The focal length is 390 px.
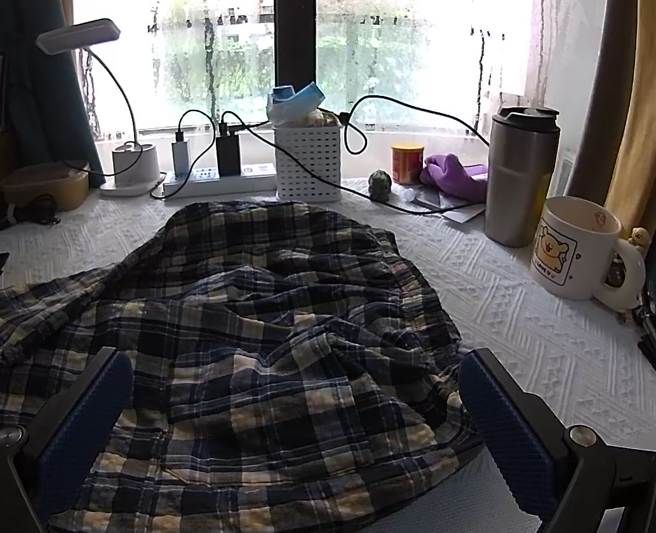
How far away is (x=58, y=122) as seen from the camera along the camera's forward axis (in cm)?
51.8

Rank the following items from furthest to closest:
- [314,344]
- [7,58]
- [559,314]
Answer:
[7,58] > [559,314] > [314,344]

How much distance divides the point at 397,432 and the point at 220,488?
103 mm

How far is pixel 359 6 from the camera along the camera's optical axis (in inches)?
21.29

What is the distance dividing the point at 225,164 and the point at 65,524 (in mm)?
528

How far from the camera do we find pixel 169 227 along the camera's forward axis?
395mm

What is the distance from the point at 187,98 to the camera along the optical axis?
0.626 m

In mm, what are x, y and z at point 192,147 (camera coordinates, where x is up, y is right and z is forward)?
(196, -223, 599)

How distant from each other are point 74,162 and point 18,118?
14.8 cm

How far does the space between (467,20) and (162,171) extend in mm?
609

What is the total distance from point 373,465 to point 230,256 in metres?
0.273

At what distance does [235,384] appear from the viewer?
0.824 feet

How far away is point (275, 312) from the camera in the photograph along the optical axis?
0.335 meters

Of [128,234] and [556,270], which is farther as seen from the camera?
[128,234]

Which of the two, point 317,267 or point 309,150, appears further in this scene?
point 309,150

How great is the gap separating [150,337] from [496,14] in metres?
0.724

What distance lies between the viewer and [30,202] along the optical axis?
47.6 centimetres

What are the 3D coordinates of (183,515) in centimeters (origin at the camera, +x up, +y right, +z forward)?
(-12.7, -6.9, 16.0)

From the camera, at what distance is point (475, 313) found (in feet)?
1.123

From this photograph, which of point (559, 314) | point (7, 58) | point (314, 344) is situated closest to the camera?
point (314, 344)

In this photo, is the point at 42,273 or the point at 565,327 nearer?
the point at 565,327

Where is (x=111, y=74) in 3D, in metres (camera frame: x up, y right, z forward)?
(0.332, -0.372, 0.547)

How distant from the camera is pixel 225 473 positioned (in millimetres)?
199
